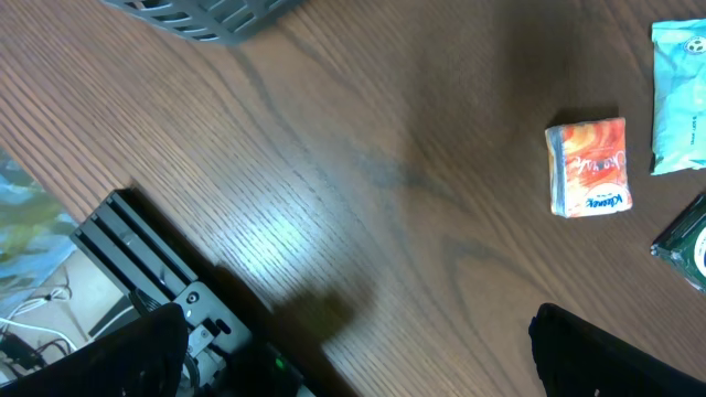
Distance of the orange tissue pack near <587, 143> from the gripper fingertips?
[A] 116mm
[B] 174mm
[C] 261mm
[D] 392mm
[C] 261mm

